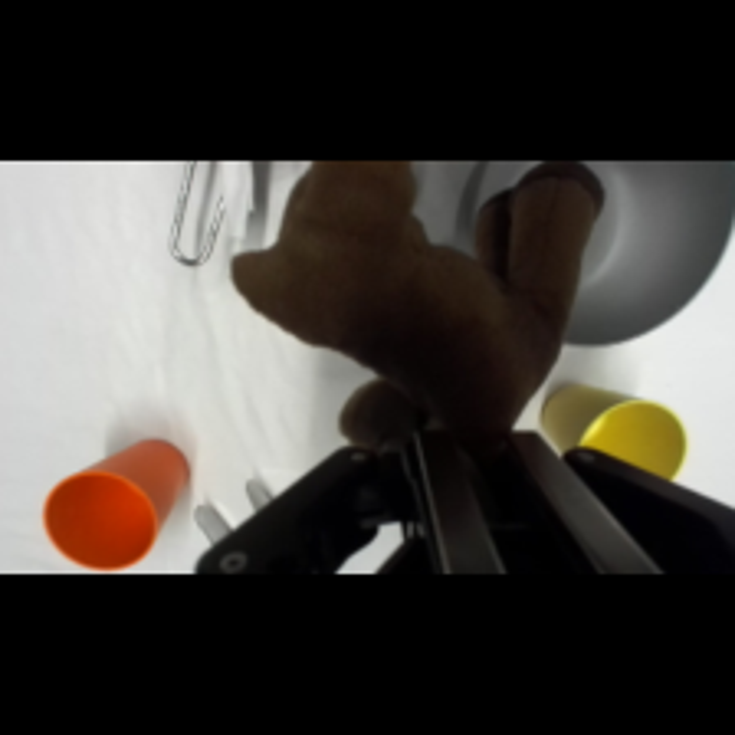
[request] Find the distance between the grey bowl near (648, 264) and the camera. Roughly is fine.
[reply] 305 millimeters.
[request] Camera distance of the surface at (598, 431)? Roughly is fine.
[reply] 355 millimeters.
[request] how far away is the deer near (411, 303) from the camera in this shot
Roughly is fine.
[reply] 121 millimeters.
[request] Quick one: depth of the yellow cup near (631, 438)? Roughly is fine.
[reply] 327 millimeters.
